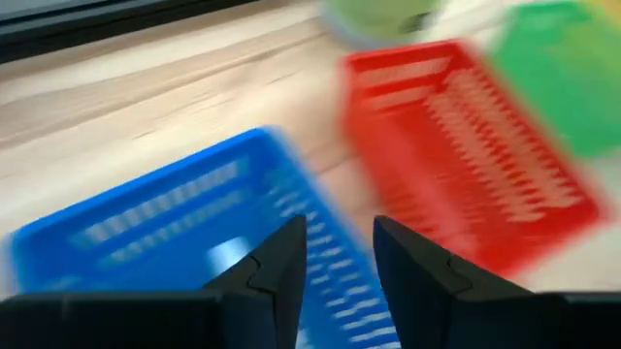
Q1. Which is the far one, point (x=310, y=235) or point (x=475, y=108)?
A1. Point (x=475, y=108)

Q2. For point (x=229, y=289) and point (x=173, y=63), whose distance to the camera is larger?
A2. Point (x=173, y=63)

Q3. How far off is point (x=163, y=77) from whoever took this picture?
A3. About 23.3 cm

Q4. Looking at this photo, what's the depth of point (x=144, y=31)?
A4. About 24.9 cm

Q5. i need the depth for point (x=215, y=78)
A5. About 24.3 cm

